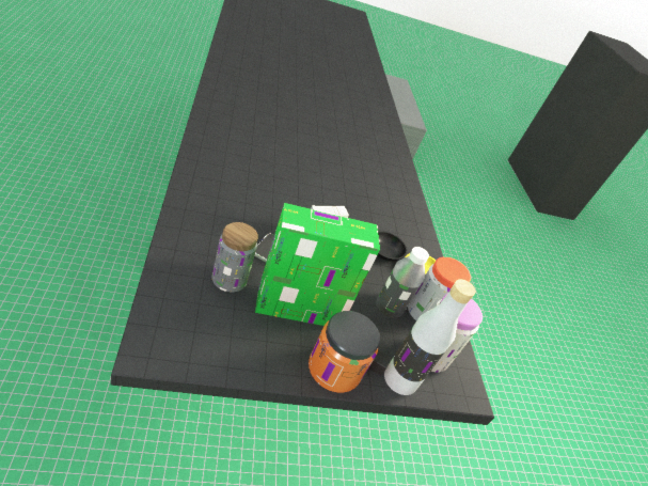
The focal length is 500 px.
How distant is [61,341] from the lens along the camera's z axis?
57.01 inches

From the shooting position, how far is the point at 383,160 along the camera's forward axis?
135.6 cm

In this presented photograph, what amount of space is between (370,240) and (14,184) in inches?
63.58

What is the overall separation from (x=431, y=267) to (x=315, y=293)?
229mm

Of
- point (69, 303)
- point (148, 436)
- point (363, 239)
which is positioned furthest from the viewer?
point (69, 303)

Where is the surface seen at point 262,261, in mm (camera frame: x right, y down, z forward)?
(-116, 34, 947)

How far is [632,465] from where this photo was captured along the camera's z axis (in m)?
1.715

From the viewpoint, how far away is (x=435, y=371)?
862 millimetres

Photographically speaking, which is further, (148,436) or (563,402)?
(563,402)

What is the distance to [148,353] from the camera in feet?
2.433

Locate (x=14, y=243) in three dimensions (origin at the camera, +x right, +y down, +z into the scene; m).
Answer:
(-1.004, 0.000, 1.649)

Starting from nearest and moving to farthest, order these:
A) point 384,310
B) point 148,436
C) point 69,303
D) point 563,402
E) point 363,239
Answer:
point 363,239 < point 384,310 < point 148,436 < point 69,303 < point 563,402

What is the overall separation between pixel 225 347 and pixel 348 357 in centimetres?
19.8

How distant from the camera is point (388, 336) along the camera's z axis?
0.900 meters

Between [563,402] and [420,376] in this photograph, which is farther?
[563,402]

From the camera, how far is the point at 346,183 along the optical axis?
4.014 ft

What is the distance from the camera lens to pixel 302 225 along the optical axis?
29.24 inches

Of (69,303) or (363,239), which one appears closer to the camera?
(363,239)

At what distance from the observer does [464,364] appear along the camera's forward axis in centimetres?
90.4

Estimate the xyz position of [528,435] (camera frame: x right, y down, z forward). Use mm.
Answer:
(686, 643, 1681)

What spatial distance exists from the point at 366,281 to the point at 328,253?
0.814 feet

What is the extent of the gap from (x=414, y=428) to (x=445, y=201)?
1.364 meters

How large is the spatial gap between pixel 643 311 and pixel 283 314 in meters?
2.245
